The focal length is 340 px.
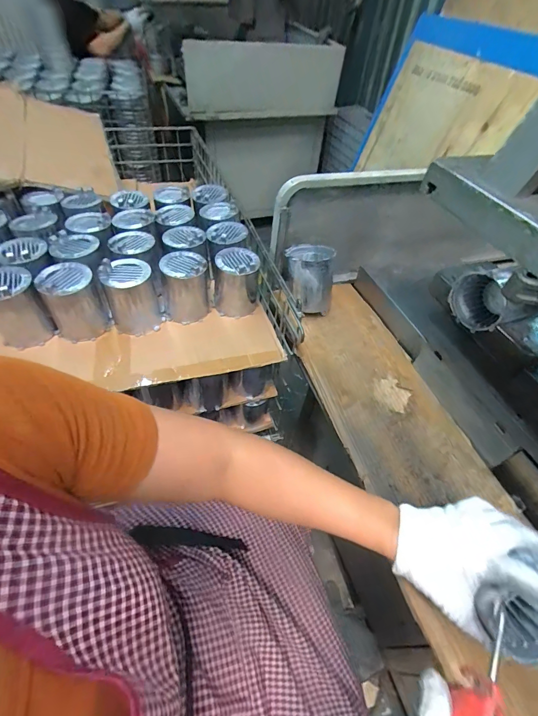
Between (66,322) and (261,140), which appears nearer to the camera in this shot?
(66,322)

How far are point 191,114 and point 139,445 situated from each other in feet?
6.203

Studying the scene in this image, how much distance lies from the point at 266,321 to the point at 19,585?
0.582 metres

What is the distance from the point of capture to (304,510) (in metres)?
0.358

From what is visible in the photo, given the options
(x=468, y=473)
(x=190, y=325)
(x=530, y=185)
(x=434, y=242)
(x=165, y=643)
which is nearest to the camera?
(x=165, y=643)

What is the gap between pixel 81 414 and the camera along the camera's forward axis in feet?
0.781

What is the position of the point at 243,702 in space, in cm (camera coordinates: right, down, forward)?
(-3.0, 40.7, 40.4)

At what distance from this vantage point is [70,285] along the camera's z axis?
584mm

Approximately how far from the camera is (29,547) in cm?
19.7

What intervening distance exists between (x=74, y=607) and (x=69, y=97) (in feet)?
6.043

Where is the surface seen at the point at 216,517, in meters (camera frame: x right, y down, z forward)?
(-0.087, 0.262, 0.564)

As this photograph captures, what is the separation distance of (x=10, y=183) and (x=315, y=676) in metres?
1.063

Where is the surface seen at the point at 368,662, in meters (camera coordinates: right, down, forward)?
(0.245, 0.751, 0.844)

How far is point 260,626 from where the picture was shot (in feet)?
1.518

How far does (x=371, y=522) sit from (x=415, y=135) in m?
1.628

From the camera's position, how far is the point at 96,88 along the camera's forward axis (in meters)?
1.384

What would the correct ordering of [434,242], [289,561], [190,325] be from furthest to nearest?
1. [434,242]
2. [190,325]
3. [289,561]

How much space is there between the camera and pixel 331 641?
511 millimetres

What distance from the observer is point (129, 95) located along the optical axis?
1350mm

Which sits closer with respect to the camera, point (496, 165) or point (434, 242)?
point (496, 165)

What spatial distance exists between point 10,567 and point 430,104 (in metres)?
1.848

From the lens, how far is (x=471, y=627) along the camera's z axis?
0.330m

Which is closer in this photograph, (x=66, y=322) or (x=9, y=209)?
(x=66, y=322)
